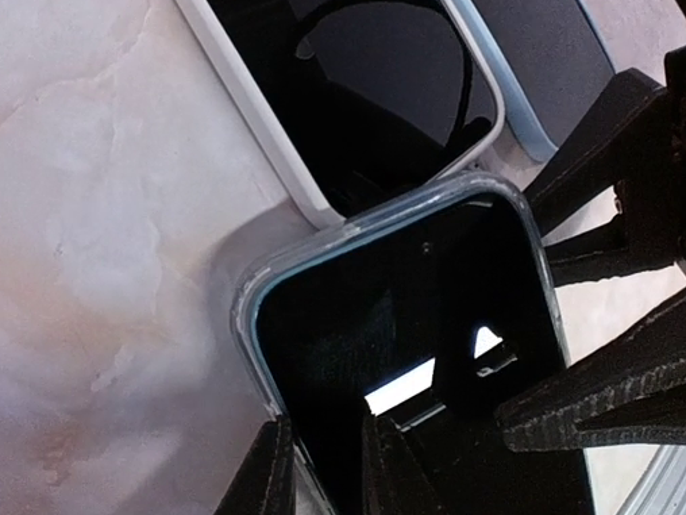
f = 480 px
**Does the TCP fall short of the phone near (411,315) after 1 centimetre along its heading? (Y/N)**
Y

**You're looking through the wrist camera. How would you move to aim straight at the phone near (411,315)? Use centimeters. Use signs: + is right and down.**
[+1.9, -1.8]

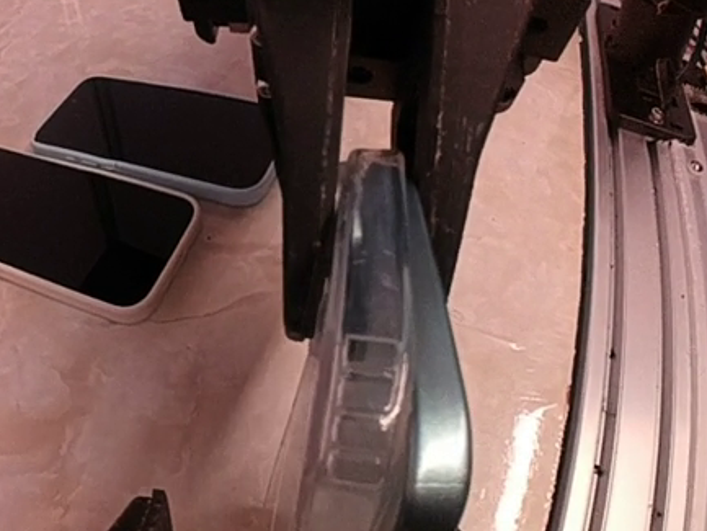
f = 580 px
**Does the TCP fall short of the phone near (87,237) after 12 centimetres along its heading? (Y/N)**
Y

